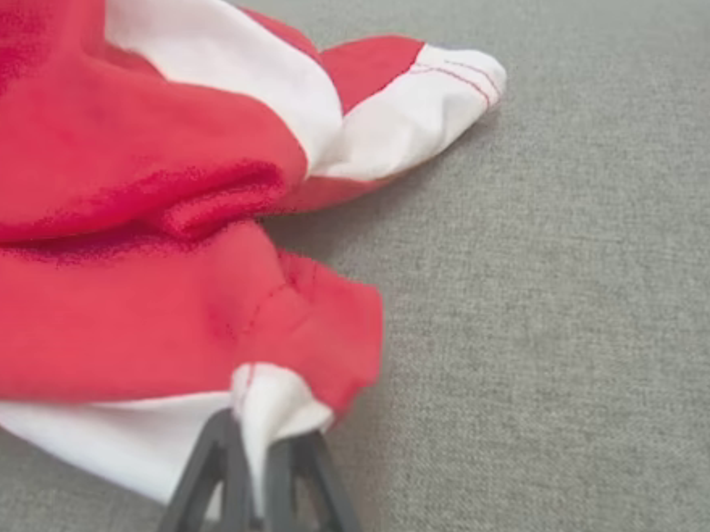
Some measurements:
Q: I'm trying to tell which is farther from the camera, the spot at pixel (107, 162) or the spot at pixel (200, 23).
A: the spot at pixel (200, 23)
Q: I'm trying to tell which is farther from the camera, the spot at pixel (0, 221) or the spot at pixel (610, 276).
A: the spot at pixel (610, 276)
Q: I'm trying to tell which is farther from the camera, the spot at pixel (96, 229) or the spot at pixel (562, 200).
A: the spot at pixel (562, 200)
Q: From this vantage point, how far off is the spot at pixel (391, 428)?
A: 6.5 in
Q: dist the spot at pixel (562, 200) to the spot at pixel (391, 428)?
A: 3.7 in
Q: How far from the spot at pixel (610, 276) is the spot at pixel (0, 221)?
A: 5.6 in
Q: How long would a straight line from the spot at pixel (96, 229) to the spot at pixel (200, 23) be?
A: 2.4 in
